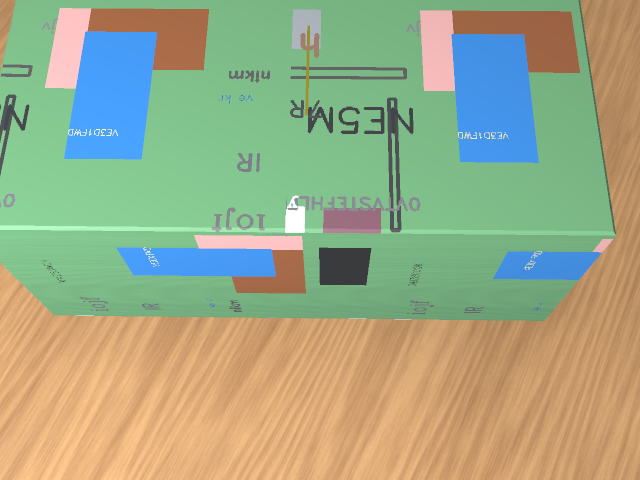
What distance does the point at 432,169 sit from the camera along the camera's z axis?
7.61 inches

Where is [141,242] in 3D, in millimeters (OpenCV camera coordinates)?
(-45, 1, 194)

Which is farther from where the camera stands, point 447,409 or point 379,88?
point 447,409

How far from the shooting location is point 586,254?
197 millimetres

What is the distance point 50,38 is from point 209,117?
5.2 centimetres

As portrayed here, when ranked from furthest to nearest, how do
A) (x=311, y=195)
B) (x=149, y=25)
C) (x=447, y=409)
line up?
(x=447, y=409) > (x=149, y=25) > (x=311, y=195)

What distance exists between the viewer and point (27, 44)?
21.0cm

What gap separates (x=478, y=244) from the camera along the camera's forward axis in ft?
0.632

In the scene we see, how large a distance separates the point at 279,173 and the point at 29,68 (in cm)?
7.5

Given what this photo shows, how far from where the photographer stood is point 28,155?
0.196m

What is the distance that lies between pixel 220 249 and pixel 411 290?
0.195ft

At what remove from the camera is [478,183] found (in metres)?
0.192

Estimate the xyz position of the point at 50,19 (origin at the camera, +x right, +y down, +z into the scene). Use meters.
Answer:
(-0.074, -0.061, 0.213)

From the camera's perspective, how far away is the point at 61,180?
193 millimetres

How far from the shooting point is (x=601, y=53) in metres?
0.291

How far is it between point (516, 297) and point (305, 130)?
82 mm

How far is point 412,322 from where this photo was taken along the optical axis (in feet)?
0.817

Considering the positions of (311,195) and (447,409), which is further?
(447,409)

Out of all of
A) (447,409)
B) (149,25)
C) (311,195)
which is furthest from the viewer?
(447,409)

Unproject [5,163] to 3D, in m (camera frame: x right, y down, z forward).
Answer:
(-0.079, -0.019, 0.195)

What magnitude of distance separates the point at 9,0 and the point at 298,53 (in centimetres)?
15.6

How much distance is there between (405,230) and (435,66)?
0.049 metres
